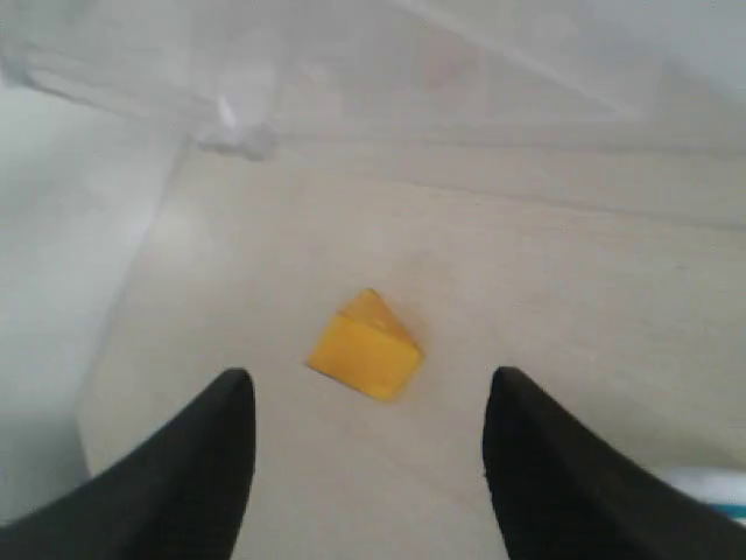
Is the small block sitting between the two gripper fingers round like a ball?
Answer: No, it has flat faces and sharp corners.
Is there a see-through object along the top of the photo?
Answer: Yes, a clear, see-through object runs along the top.
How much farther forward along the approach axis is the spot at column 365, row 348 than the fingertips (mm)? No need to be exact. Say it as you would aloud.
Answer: One hundred forty-five millimetres.
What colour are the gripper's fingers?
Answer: The gripper's fingers are black.
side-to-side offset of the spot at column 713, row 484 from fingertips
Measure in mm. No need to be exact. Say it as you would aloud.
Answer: One hundred one millimetres right.
